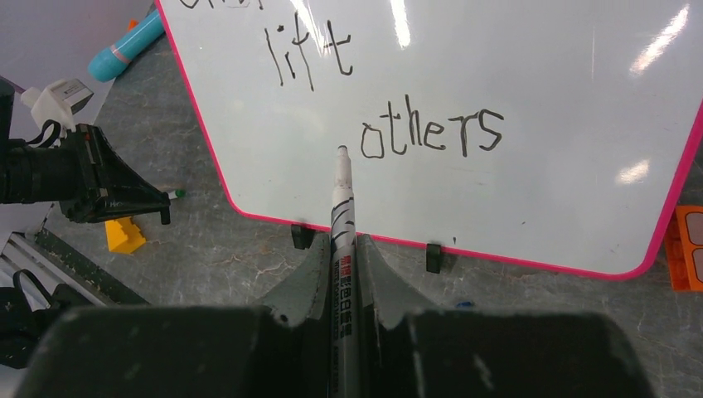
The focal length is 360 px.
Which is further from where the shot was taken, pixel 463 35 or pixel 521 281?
pixel 521 281

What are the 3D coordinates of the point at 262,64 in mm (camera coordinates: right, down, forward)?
(-78, -121, 318)

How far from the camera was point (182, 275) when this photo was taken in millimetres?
488

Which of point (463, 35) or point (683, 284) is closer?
point (463, 35)

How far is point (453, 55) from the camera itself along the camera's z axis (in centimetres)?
24.4

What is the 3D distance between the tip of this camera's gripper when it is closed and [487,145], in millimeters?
167

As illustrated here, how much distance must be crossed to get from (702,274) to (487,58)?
221mm

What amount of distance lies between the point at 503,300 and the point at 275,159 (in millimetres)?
261

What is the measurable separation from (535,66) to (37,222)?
0.874 m

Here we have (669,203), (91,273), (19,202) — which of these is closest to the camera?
(669,203)

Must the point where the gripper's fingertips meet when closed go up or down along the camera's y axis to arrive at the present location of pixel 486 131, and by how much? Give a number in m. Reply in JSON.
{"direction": "up", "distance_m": 0.068}

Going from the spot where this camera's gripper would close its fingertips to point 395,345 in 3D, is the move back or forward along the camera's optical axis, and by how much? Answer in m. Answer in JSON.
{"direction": "back", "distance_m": 0.115}

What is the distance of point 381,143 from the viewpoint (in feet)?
1.006

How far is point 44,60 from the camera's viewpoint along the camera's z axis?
0.640 m

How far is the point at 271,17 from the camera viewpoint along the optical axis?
0.952 ft

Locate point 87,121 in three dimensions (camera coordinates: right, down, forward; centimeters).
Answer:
(-49.9, -15.0, 67.4)

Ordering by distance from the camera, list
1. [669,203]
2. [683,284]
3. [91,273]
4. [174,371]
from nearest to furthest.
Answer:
[174,371]
[669,203]
[683,284]
[91,273]

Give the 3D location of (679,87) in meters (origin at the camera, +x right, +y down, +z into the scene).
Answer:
(0.186, -0.064, 0.201)

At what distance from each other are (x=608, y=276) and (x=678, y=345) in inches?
2.92

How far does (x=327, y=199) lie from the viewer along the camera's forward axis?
1.217 ft

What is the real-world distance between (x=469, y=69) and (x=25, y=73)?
2.511 feet

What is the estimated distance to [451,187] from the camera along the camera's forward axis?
0.300m

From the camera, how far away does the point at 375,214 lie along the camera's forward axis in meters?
0.352

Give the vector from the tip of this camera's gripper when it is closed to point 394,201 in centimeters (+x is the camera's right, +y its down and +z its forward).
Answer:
(4.2, -1.6, 18.5)

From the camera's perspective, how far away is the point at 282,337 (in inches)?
1.33

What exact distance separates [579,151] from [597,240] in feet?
0.246

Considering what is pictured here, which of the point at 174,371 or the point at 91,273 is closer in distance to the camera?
the point at 174,371
